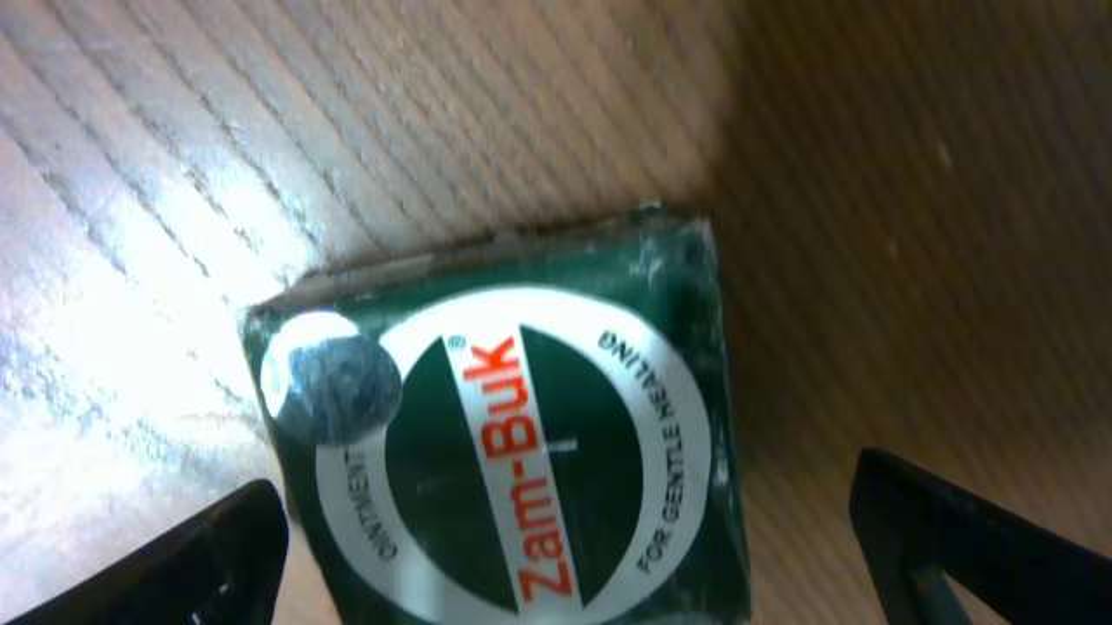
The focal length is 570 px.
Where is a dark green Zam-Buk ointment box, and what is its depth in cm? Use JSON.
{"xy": [492, 379], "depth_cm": 7.4}
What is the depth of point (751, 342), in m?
0.104
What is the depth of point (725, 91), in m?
0.091
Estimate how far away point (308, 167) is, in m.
0.087
